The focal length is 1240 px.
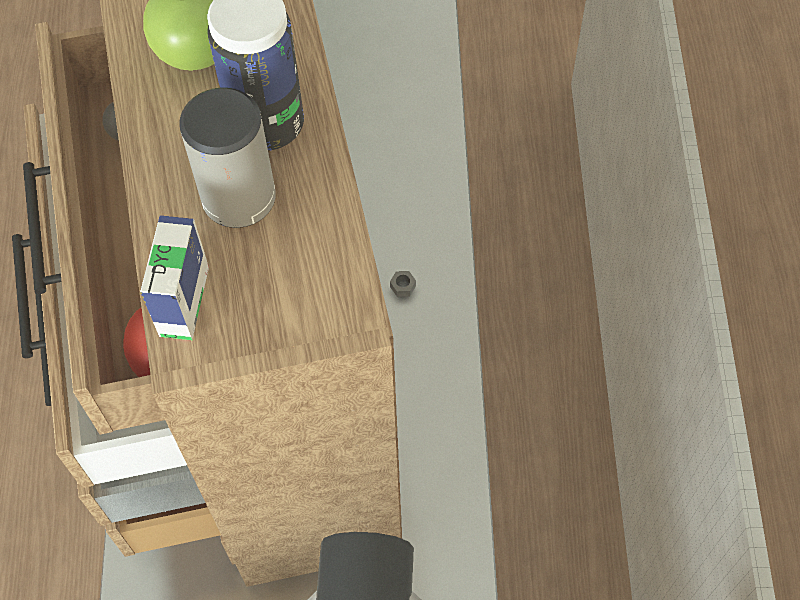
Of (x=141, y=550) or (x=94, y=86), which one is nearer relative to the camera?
(x=94, y=86)

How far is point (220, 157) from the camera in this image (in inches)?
38.93

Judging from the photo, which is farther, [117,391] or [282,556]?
[282,556]

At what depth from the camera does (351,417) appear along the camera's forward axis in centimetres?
115.3

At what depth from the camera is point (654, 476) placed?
196.6 centimetres

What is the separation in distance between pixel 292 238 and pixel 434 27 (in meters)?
0.98

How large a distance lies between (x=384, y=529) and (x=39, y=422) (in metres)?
1.12

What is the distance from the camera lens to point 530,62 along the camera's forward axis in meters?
2.75

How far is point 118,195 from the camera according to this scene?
124.7 cm

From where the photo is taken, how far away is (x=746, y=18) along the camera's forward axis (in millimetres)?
2801

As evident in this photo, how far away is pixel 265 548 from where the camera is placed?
4.743 ft

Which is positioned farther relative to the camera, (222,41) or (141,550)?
(141,550)

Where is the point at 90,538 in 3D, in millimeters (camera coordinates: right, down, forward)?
(-566, 436, 2265)

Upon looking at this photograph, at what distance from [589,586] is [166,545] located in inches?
39.52

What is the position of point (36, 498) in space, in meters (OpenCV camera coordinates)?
(-0.676, 0.369, 2.302)

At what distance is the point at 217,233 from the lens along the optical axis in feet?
3.57

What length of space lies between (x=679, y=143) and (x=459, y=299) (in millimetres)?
374
